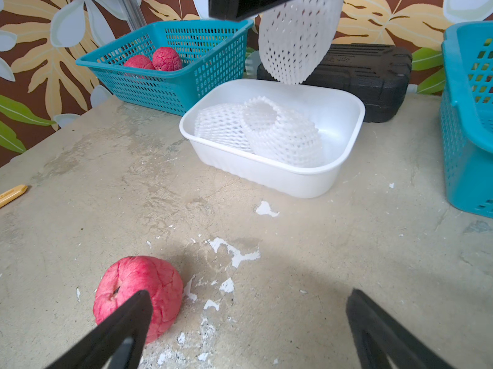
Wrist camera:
> A hand reaching in from which edge of the photo is more likely to knock the black case at <367, 69>, right or left?
Right.
> If the camera swivels sideways, in which direction, right or left, is the white plastic tray at <334, 109> lost before it is ever centred?
Left.
